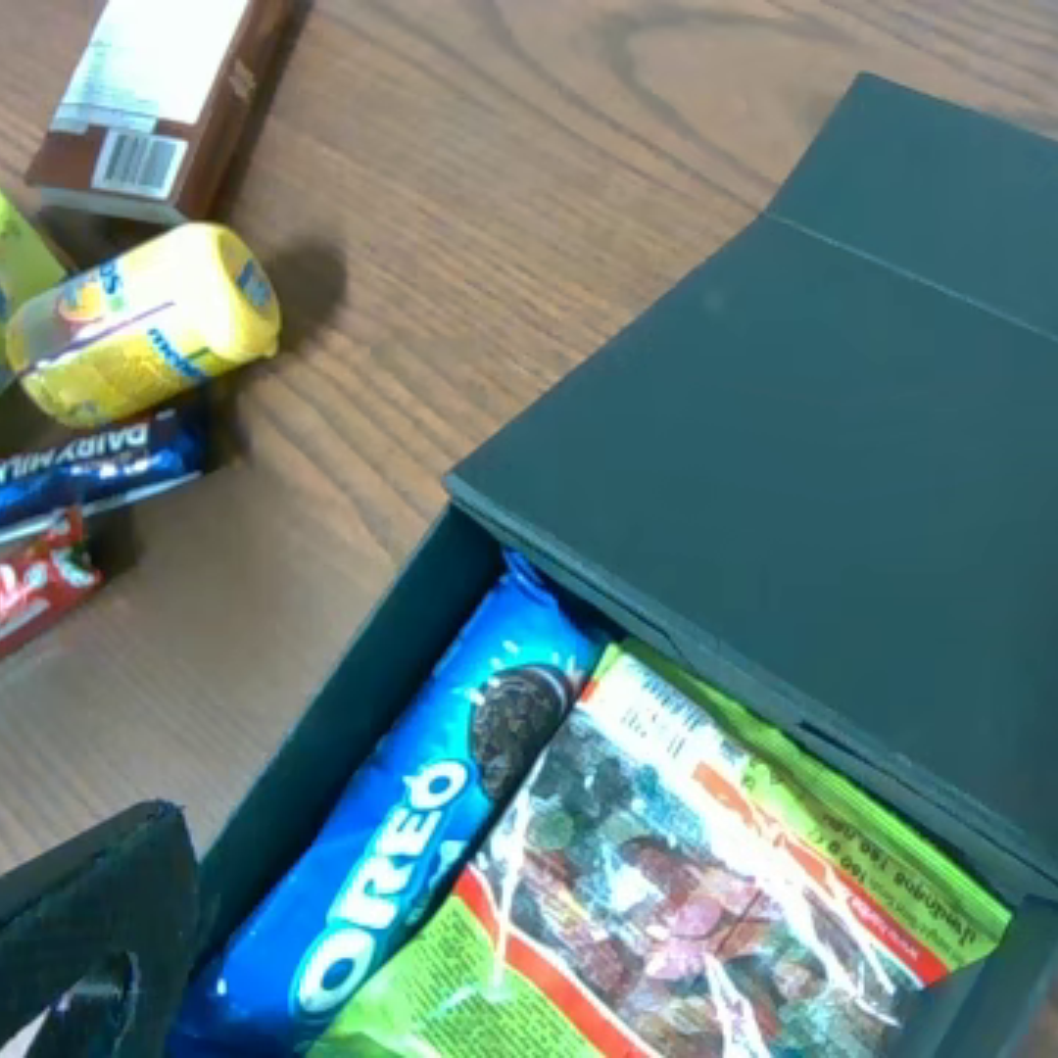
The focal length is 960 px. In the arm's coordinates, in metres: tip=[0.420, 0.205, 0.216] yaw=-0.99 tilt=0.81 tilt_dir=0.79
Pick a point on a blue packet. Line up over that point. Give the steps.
Blue packet: at (433, 783)
Going straight down, the gripper lands at: (790, 877)
Offset right in the image ≈ -0.104 m
Offset up in the image ≈ 0.026 m
Image right, in the arm's axes = (cos(yaw), sin(yaw)) = (cos(-0.99), sin(-0.99)) = (0.549, -0.836)
Image up, in the arm's axes = (-sin(yaw), cos(yaw)) = (0.836, 0.549)
Move = offset right × image right + offset up × image up = -0.104 × (0.549, -0.836) + 0.026 × (0.836, 0.549) = (-0.035, 0.101) m
Target = tip + move = (0.420, 0.205) + (-0.035, 0.101) = (0.385, 0.306) m
Length of the move = √((-0.035)² + 0.101²) = 0.107 m
Lined up already (within 0.02 m)? 0.107 ≥ 0.02, so no
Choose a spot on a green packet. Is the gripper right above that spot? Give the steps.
Green packet: at (700, 909)
Going straight down, the gripper lands at: (790, 877)
Offset right in the image ≈ -0.026 m
Offset up in the image ≈ -0.009 m
Image right, in the arm's axes = (cos(yaw), sin(yaw)) = (cos(-0.99), sin(-0.99)) = (0.549, -0.836)
Image up, in the arm's axes = (-sin(yaw), cos(yaw)) = (0.836, 0.549)
Move = offset right × image right + offset up × image up = -0.026 × (0.549, -0.836) + (-0.009) × (0.836, 0.549) = (-0.022, 0.017) m
Target = tip + move = (0.420, 0.205) + (-0.022, 0.017) = (0.398, 0.222) m
Length of the move = √((-0.022)² + 0.017²) = 0.028 m
Lined up (within 0.02 m)? 0.028 ≥ 0.02, so no
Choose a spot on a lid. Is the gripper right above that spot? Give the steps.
Lid: at (903, 465)
Going straight down, the gripper lands at: (790, 877)
Offset right in the image ≈ 0.041 m
Offset up in the image ≈ 0.118 m
Image right, in the arm's axes = (cos(yaw), sin(yaw)) = (cos(-0.99), sin(-0.99)) = (0.549, -0.836)
Image up, in the arm's axes = (-sin(yaw), cos(yaw)) = (0.836, 0.549)
Move = offset right × image right + offset up × image up = 0.041 × (0.549, -0.836) + 0.118 × (0.836, 0.549) = (0.121, 0.031) m
Target = tip + move = (0.420, 0.205) + (0.121, 0.031) = (0.541, 0.236) m
Length of the move = √(0.121² + 0.031²) = 0.125 m
Lined up (within 0.02 m)? 0.125 ≥ 0.02, so no
